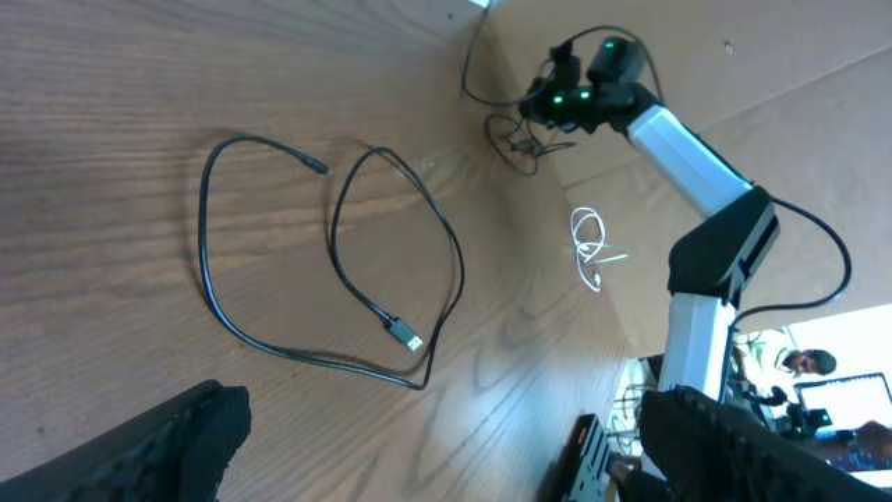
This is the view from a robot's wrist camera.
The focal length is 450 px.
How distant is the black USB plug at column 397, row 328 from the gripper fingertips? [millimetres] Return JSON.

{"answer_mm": 336}

